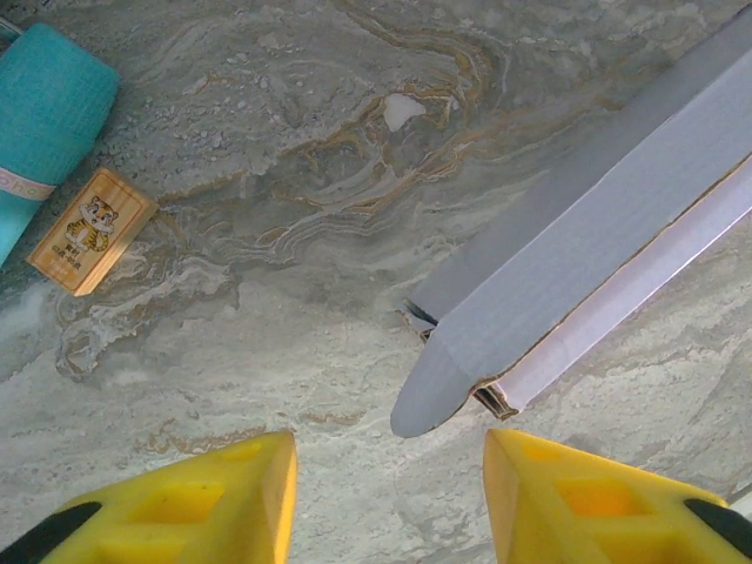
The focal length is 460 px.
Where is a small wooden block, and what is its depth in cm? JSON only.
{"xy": [108, 214], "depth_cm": 22.3}
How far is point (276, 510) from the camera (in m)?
0.08
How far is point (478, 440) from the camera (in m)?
0.26
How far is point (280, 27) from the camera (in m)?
0.23
